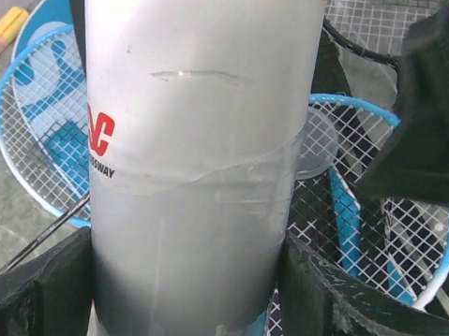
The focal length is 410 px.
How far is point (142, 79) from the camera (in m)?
0.092
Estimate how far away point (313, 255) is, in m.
0.113
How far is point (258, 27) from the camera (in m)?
0.087
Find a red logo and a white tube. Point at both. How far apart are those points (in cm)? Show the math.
Red logo: at (100, 127), depth ≈ 10.4 cm
White tube: at (202, 43), depth ≈ 8.7 cm
Offset across the image ≈ 3.1 cm
Depth offset = 10.4 − 8.7 = 1.7 cm
Straight-line distance = √(offset across the image² + depth offset²) = √(3.1² + 1.7²) = 3.5 cm
